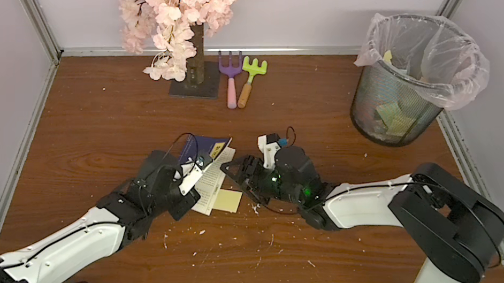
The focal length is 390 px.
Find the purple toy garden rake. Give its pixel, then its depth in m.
(230, 70), 1.185 m
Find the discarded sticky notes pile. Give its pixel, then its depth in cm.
(398, 123), 91.7 cm
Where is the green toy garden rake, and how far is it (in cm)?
(252, 70), 118.7 cm
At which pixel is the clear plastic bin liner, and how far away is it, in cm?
(434, 57), 94.9 cm
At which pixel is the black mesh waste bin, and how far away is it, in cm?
(387, 107), 94.1 cm
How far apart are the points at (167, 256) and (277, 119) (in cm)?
46.2
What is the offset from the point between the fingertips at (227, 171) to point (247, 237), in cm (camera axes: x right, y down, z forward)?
4.5, 14.2, -2.2
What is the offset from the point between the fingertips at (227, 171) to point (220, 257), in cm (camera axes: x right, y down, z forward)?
-1.8, 17.4, -5.1
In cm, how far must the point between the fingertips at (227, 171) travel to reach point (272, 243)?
18.3
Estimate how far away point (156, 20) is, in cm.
74.1
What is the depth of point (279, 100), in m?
1.11
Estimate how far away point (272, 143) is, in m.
0.86
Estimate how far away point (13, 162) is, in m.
1.05
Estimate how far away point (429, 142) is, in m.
1.02
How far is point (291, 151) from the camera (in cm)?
74.3
